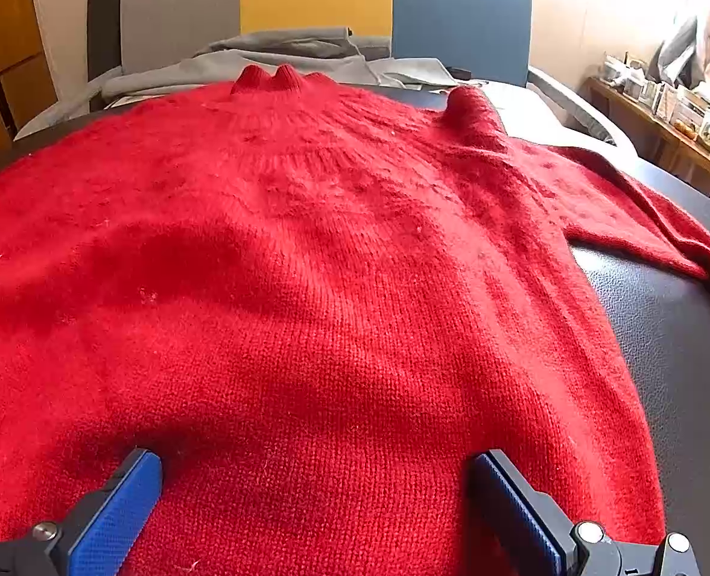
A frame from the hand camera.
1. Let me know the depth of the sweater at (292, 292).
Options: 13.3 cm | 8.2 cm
13.3 cm
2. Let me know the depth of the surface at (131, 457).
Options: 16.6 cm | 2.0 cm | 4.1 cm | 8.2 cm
8.2 cm
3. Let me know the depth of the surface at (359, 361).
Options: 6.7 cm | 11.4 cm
11.4 cm
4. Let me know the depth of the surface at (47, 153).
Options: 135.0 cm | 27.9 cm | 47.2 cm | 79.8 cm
27.9 cm
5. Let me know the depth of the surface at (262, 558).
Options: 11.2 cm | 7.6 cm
7.6 cm
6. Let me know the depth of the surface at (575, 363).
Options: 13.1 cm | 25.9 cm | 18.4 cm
13.1 cm
